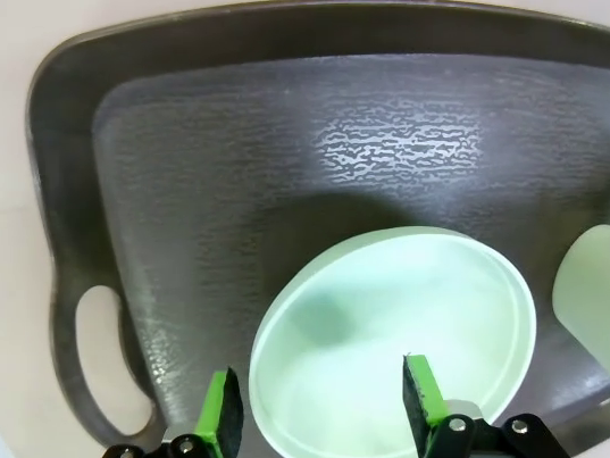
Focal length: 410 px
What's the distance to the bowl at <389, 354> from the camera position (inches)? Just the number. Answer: 7.4
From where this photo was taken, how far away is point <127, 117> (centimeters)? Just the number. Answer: 15.4
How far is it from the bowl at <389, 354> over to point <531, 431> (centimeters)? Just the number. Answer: 10.5
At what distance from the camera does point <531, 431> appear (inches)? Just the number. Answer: 3.3
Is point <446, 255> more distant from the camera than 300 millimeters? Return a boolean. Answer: False
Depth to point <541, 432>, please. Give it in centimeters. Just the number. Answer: 8.2
